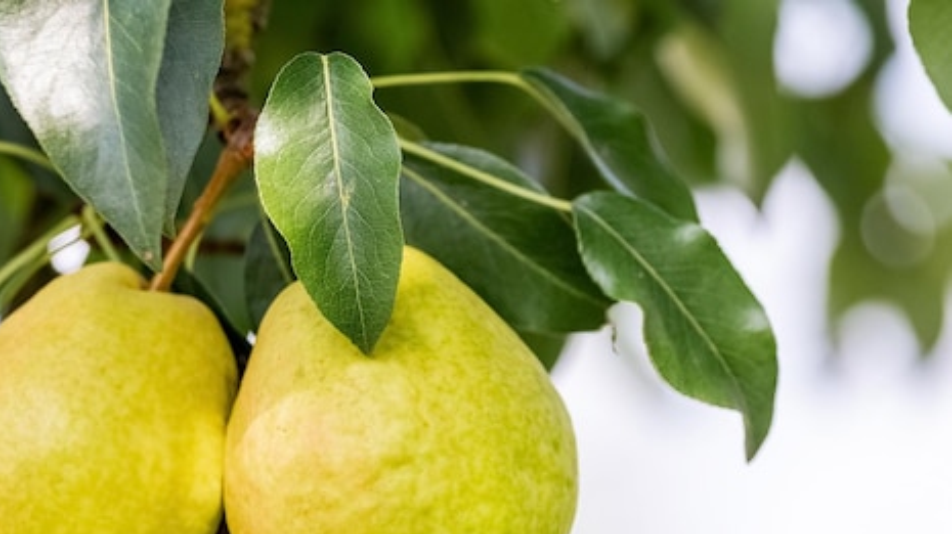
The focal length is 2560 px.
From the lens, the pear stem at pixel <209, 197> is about 22.6 in away.
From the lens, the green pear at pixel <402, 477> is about 20.1 in away.
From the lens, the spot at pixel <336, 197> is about 20.2 in away.
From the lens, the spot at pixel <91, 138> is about 19.4 in away.
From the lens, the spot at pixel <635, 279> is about 22.3 in away.
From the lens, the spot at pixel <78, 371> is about 21.3 in away.
